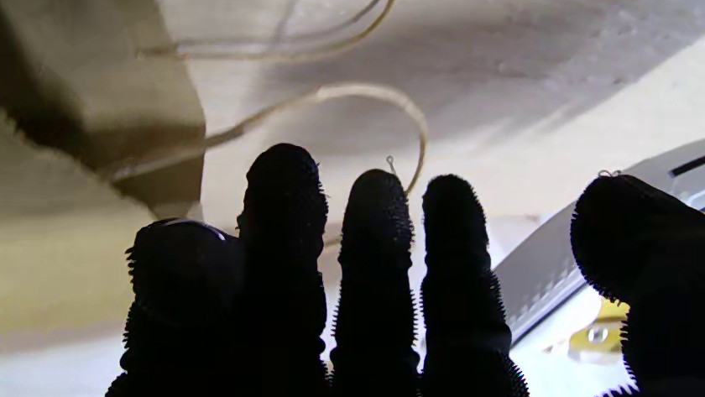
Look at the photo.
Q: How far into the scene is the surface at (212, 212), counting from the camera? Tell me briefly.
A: Somewhere near 409 millimeters.
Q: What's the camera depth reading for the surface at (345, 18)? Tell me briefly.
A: Its depth is about 208 millimeters.
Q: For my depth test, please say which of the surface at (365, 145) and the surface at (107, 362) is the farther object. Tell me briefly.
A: The surface at (107, 362), I'd say.
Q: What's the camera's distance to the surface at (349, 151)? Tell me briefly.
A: It's roughly 341 millimeters from the lens.
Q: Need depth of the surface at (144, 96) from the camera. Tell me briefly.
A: The surface at (144, 96) sits about 240 millimeters away.
